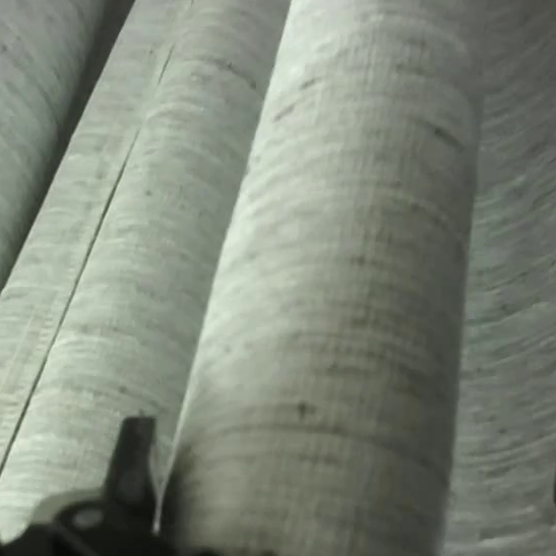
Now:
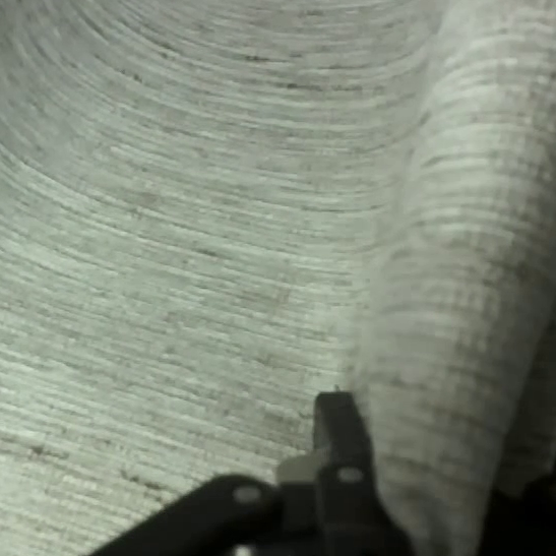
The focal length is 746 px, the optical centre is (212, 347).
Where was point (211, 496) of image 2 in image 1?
on the gripper
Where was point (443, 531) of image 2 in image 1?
on the gripper
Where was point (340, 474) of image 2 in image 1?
on the gripper
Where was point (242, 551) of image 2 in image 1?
on the gripper
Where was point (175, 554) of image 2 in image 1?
on the gripper
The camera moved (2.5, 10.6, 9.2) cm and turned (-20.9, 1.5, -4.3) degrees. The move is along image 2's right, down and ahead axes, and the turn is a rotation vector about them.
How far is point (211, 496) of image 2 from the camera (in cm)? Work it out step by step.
Match in image 1: it moves with the camera, so can't triangulate
Depth by eye ≈ 11.9 cm
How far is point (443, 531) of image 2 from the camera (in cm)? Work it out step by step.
Match in image 1: it moves with the camera, so can't triangulate
Depth by eye ≈ 11.2 cm
